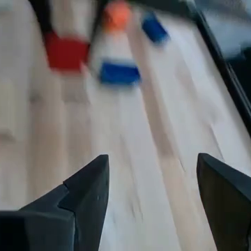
The width of the blue block at pixel x=121, y=72 is 0.032 meters.
The longest visible dimension of the blue block at pixel x=121, y=72 is 0.065 meters.
Seen from the camera, the blue block at pixel x=121, y=72 lies at a depth of 0.358 meters.
